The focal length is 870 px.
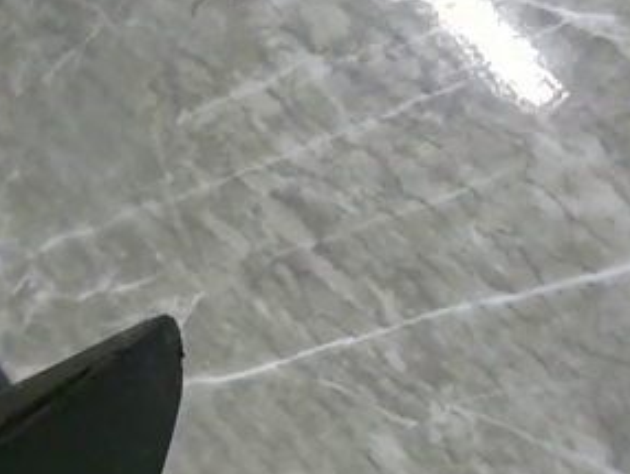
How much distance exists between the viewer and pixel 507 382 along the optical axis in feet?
1.00

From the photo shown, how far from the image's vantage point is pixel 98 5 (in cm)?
37.3

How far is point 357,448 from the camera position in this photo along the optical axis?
0.35m

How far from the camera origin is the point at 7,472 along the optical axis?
0.10m

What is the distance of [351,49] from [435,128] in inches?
1.65

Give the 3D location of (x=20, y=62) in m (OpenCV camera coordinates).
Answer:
(-0.129, -0.078, 0.410)

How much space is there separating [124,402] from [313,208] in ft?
0.69

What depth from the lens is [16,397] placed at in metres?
0.11

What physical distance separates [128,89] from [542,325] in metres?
0.20

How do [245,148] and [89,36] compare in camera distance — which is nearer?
[245,148]

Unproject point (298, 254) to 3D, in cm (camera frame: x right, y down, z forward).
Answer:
(-0.5, 0.7, 34.5)

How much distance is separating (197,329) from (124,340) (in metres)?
0.25

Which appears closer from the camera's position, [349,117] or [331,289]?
[349,117]

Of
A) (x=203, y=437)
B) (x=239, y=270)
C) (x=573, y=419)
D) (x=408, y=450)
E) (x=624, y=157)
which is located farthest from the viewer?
(x=203, y=437)

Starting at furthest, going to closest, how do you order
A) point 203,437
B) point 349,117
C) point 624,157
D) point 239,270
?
1. point 203,437
2. point 239,270
3. point 349,117
4. point 624,157

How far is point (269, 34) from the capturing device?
0.33 meters

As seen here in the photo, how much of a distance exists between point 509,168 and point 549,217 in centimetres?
2.1

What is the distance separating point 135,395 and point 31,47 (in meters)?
0.30

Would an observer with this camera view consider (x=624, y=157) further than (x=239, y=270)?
No

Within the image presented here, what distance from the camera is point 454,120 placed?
0.29 m

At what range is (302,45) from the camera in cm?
31.9

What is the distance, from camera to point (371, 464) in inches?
13.82

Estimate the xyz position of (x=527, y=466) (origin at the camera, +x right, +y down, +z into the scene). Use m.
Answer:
(0.077, 0.084, 0.308)
